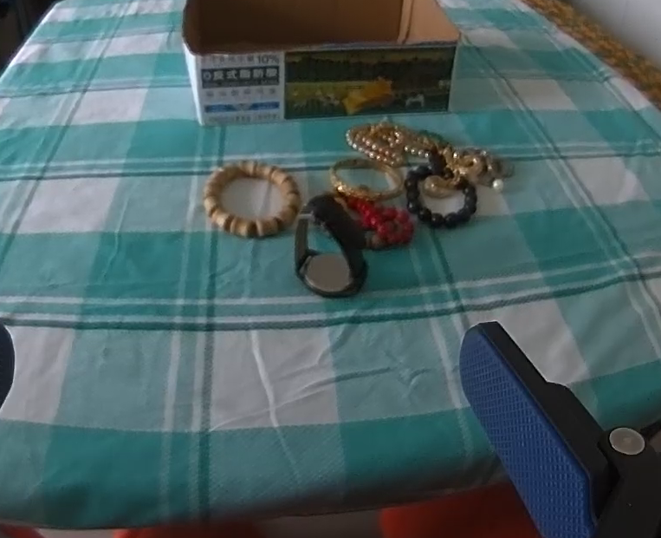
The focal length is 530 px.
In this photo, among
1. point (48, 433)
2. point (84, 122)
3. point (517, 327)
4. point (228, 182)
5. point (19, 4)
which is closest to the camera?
point (48, 433)

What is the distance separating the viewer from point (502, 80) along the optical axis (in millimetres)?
639

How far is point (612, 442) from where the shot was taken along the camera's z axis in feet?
0.261

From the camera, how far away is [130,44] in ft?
2.151

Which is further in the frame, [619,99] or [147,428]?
[619,99]

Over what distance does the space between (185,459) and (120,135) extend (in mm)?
351

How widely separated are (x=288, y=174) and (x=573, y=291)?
0.266m

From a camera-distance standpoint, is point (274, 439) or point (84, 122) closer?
point (274, 439)

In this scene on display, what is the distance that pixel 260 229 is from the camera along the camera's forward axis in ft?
1.356

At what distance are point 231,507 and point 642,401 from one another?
0.280 m

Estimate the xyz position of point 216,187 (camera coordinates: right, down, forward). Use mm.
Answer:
(-96, -68, 439)

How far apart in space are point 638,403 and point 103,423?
0.351m

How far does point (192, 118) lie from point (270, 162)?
117mm

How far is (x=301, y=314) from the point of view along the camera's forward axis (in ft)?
1.200

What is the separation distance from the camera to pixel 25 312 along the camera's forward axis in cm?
33.7

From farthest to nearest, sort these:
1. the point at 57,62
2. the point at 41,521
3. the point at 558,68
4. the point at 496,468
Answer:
1. the point at 558,68
2. the point at 57,62
3. the point at 496,468
4. the point at 41,521

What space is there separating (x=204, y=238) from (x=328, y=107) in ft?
0.697

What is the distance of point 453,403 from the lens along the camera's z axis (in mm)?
324

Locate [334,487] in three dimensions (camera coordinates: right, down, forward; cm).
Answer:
(0.6, 12.2, 28.3)

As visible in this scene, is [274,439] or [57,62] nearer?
[274,439]

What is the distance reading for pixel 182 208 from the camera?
431mm

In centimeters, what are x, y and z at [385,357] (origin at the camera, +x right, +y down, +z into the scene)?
(3.6, 5.8, 34.6)

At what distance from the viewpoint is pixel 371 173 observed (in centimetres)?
48.2
